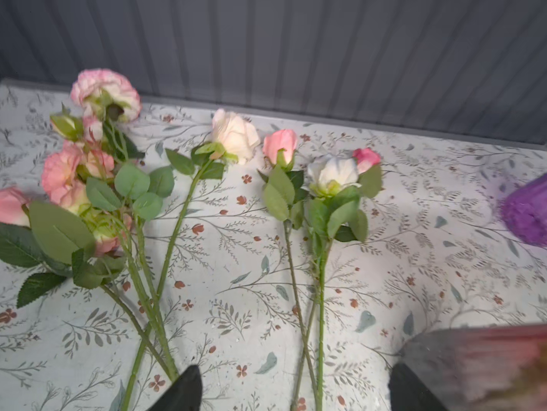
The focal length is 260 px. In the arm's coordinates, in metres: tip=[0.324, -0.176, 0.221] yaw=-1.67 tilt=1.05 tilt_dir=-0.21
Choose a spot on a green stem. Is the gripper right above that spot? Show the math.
Green stem: pixel (303, 333)
Spot straight below the gripper: (255, 400)
Gap right in the image: about 0.050 m
Gap up in the image: about 0.059 m
Image right, in the arm's axes = (cos(yaw), sin(yaw)) = (cos(-1.67), sin(-1.67)) = (-0.099, -0.995)
Image up, in the arm's axes = (-sin(yaw), cos(yaw)) = (0.995, -0.099)
Move = gap right * image right + gap up * image up = 0.050 * (-0.099, -0.995) + 0.059 * (0.995, -0.099) = (0.054, -0.056) m
New position = tip + move = (0.324, -0.176) + (0.054, -0.056) = (0.378, -0.232) m
Length of the move = sqrt(0.054^2 + (-0.056)^2) = 0.078 m
Lined up (within 0.02 m)? 0.078 >= 0.02, so no
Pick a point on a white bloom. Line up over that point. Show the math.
White bloom: pixel (234, 132)
Spot straight below the gripper: (255, 400)
Gap right in the image: about -0.056 m
Gap up in the image: about 0.318 m
Image right, in the arm's axes = (cos(yaw), sin(yaw)) = (cos(-1.67), sin(-1.67)) = (-0.099, -0.995)
Image up, in the arm's axes = (-sin(yaw), cos(yaw)) = (0.995, -0.099)
Move = gap right * image right + gap up * image up = -0.056 * (-0.099, -0.995) + 0.318 * (0.995, -0.099) = (0.322, 0.024) m
New position = tip + move = (0.324, -0.176) + (0.322, 0.024) = (0.646, -0.152) m
Length of the move = sqrt(0.322^2 + 0.024^2) = 0.323 m
Lined up before the move (within 0.02 m)? 0.323 >= 0.02, so no
